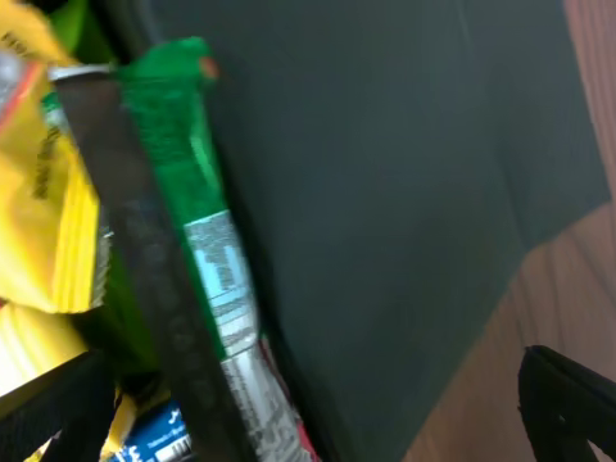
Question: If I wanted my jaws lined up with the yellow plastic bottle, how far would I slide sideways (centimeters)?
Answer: left by 7.5 cm

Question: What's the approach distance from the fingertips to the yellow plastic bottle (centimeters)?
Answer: roughly 1.5 cm

